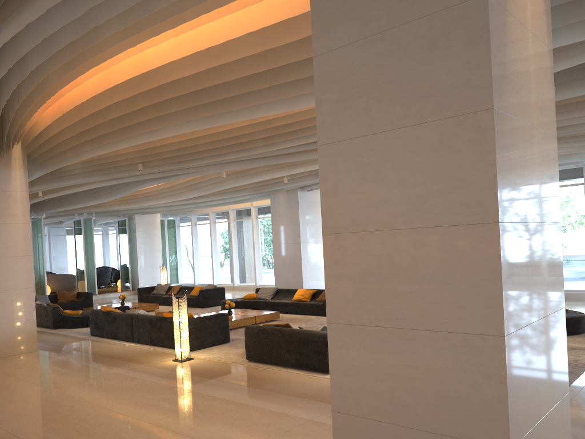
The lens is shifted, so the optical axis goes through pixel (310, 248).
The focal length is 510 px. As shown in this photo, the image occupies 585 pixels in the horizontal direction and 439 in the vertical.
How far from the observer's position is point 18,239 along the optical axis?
32.0 feet

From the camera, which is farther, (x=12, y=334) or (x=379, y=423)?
(x=12, y=334)

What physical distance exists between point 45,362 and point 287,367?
449 centimetres

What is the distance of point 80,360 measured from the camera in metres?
8.79

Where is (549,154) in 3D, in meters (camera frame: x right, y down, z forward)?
(1.69, -0.66, 3.56)

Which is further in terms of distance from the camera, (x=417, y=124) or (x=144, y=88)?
(x=144, y=88)

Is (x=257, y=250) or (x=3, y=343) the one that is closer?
(x=3, y=343)

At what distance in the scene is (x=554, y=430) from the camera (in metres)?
3.42

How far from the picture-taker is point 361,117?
10.9 ft

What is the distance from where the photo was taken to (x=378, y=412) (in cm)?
333

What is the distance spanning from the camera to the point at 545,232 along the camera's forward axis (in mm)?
3423

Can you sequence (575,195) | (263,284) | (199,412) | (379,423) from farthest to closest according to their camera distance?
(263,284)
(575,195)
(199,412)
(379,423)

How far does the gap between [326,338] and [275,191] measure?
9.65 meters

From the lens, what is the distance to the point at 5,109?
7684 millimetres

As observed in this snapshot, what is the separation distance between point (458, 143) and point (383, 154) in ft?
1.64

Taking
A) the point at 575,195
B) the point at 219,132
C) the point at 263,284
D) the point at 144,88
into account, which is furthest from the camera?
the point at 263,284

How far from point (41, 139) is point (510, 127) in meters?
8.43

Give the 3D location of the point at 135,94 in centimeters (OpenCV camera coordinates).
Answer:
(-236, -208, 684)

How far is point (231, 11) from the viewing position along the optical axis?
4726 millimetres

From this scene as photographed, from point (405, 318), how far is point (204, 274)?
69.0 feet

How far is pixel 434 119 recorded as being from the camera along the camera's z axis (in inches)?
118

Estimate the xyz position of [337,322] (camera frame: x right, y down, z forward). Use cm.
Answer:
(19, 51, 352)

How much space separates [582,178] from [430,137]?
12.0 m
